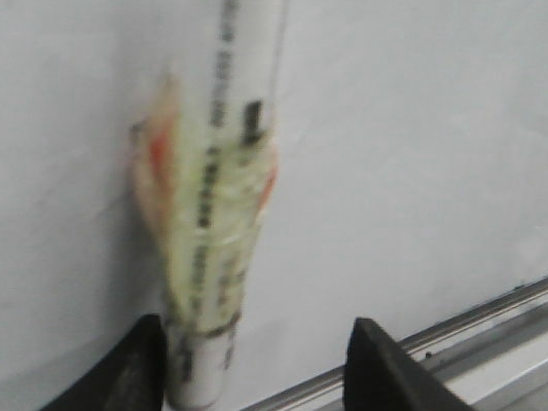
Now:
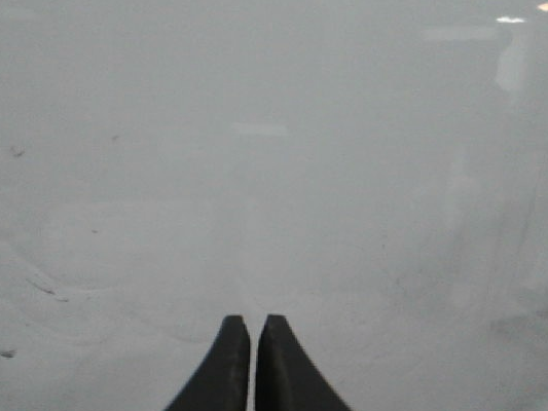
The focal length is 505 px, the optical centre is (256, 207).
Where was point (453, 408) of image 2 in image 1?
[472, 227]
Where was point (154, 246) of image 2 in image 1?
out of view
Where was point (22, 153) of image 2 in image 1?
out of view
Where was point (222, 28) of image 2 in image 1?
out of view
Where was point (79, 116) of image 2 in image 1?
out of view
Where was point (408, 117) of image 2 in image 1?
out of view
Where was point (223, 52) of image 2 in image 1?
out of view
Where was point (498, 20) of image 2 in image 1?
out of view
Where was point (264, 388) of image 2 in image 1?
on the gripper
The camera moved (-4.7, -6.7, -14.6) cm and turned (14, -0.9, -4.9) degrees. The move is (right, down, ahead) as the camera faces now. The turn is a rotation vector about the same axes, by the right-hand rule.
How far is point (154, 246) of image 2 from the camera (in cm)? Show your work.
Same point in image 1: out of view, so can't triangulate
Estimated depth ≈ 19.7 cm
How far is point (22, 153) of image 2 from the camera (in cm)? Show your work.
Same point in image 1: out of view, so can't triangulate
Estimated depth ≈ 16.9 cm
